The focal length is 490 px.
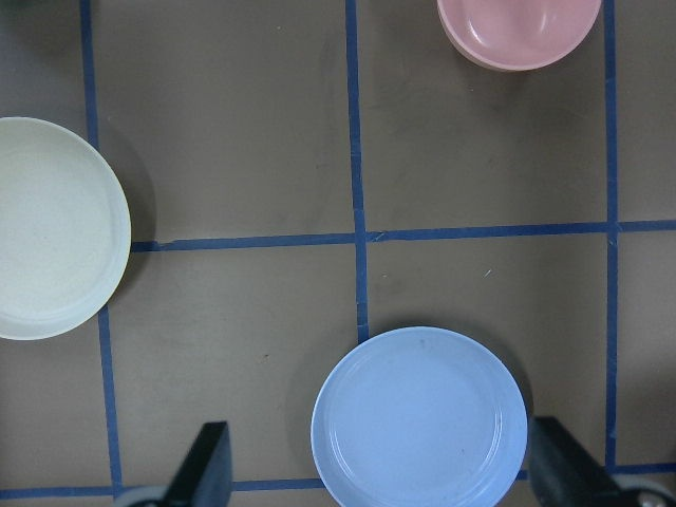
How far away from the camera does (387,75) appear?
1.490 ft

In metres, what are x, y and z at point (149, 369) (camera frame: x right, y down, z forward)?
(-0.184, 0.111, 0.473)

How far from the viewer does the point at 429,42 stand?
452mm

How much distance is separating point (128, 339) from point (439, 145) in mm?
349

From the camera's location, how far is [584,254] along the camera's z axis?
466 mm

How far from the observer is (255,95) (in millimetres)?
455

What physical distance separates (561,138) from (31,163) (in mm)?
492

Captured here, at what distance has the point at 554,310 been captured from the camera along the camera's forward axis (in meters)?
0.47

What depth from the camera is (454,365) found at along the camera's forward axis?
47.0 cm

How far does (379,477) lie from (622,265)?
1.016 ft

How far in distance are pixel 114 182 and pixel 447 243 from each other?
0.31m

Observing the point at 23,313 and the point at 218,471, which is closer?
the point at 218,471

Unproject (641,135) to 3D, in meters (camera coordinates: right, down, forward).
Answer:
(0.282, -0.110, 0.458)

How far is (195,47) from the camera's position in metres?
0.45

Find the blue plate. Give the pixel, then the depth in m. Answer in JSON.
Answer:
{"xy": [419, 417], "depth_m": 0.474}

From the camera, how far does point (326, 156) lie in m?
0.46

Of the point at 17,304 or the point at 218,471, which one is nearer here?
the point at 218,471
